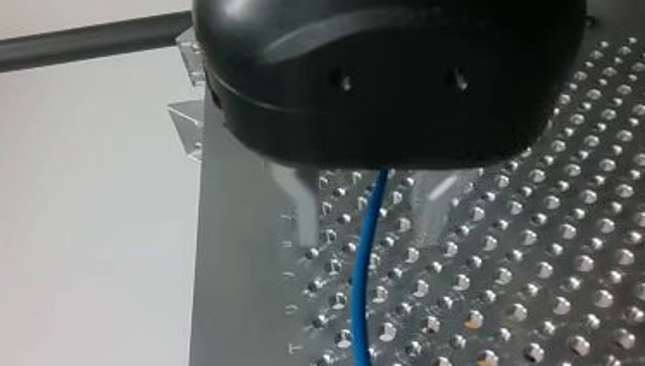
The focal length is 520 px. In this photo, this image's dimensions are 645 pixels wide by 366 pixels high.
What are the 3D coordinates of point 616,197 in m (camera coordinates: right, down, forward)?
(0.156, 0.008, 0.276)

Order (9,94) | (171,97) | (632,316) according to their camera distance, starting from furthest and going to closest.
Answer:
(9,94), (171,97), (632,316)

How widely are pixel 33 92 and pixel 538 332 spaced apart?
1.423 feet

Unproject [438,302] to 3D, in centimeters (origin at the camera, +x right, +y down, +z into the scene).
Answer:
(5.5, 5.7, 24.6)

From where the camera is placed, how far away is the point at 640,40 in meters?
0.368

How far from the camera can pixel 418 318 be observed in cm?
24.1

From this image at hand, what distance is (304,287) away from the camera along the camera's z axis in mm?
260

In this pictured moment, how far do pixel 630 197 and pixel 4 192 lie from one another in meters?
0.384

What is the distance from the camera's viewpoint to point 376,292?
255 mm

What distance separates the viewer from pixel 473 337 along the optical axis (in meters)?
0.231

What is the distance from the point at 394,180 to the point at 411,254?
0.051m

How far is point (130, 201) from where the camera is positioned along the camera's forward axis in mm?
337

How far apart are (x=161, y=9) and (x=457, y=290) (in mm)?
454

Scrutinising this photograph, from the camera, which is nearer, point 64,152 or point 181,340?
point 181,340

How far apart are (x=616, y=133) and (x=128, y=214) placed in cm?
29.8

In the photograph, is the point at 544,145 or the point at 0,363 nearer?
the point at 0,363

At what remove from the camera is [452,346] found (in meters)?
0.232

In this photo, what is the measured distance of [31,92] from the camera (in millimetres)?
456

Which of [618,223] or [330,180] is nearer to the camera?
[618,223]

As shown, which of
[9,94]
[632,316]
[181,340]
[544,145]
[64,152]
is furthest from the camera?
[9,94]

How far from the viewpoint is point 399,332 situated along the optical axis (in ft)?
0.780

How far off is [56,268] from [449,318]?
0.221 meters

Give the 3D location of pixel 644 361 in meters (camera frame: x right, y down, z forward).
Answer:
(0.135, 0.075, 0.216)
